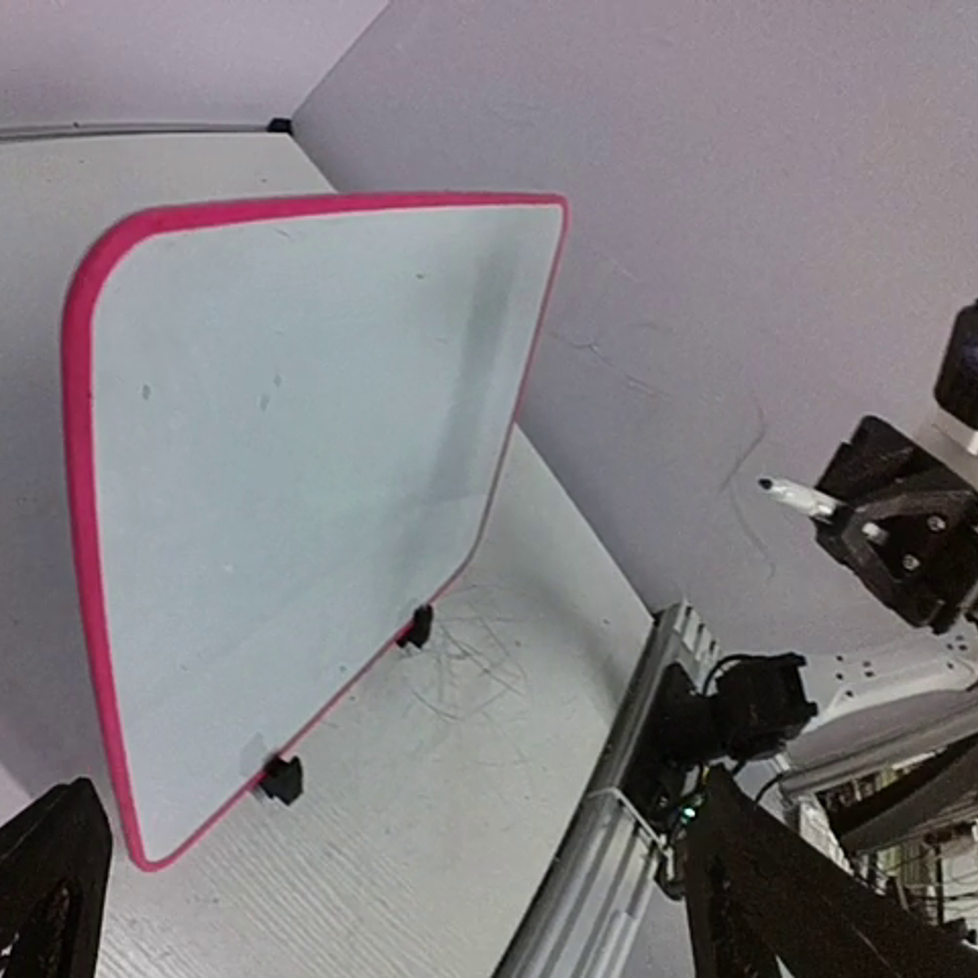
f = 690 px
Input: After spinning the image a full circle, would the whiteboard at (318, 469) lie right or left of centre?
Output: Left
Input: To get rid of the part of the whiteboard at (318, 469) with a single half-width crop, which side should I cut away, left or right?
Output: Left
Input: The marker at (795, 496) would end up on which side, right or left, if the picture were turned through 180°?
Output: Left
Input: Taking the gripper as zero, is the marker at (795, 496)'s sideways error toward the camera's right or left?
Output: Right
